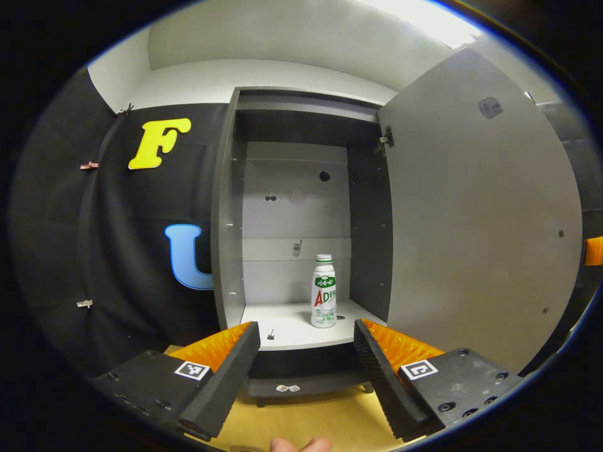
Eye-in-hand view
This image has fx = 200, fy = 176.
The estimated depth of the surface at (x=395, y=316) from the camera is 352 mm.
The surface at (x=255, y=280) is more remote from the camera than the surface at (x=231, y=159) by 205 mm.
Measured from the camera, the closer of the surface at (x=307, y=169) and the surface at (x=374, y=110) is the surface at (x=374, y=110).
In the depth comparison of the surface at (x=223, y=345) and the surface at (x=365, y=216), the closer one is the surface at (x=223, y=345).
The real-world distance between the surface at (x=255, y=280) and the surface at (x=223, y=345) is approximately 514 mm.
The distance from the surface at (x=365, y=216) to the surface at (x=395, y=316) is 317 mm.
